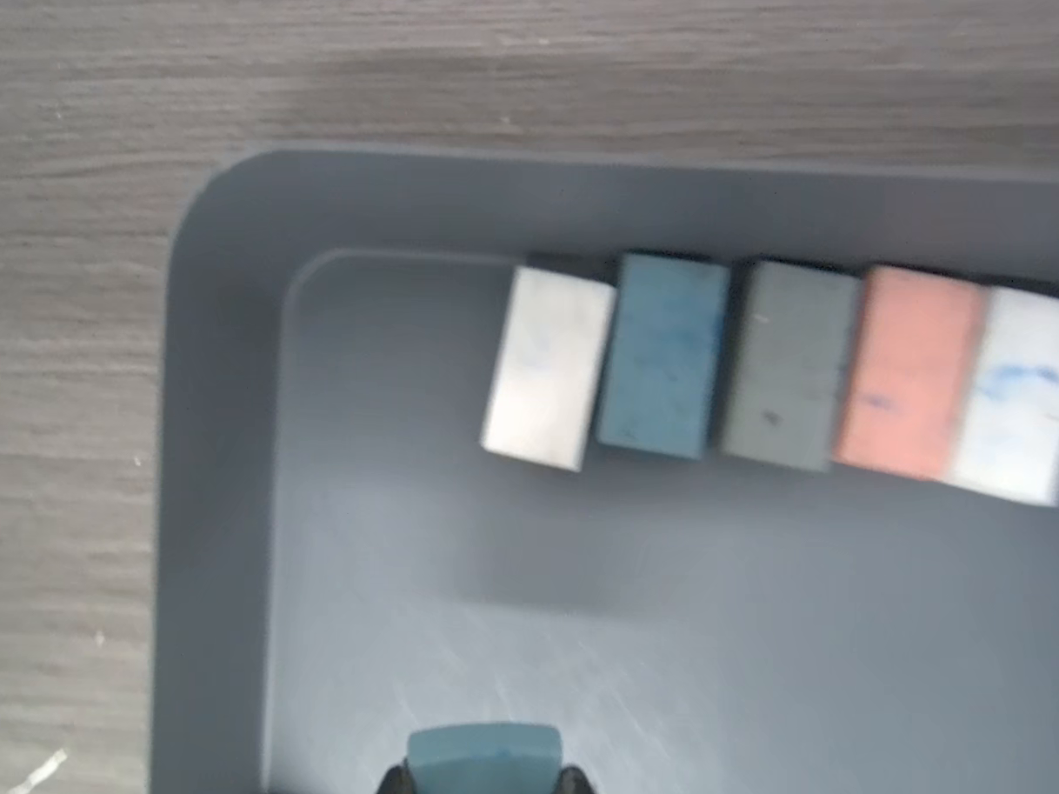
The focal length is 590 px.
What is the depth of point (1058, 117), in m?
0.146
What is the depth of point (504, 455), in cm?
16.0
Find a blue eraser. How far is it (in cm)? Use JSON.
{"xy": [670, 295], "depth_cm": 14.3}
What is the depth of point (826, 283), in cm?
14.0
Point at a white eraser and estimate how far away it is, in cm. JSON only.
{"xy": [560, 310], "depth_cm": 14.6}
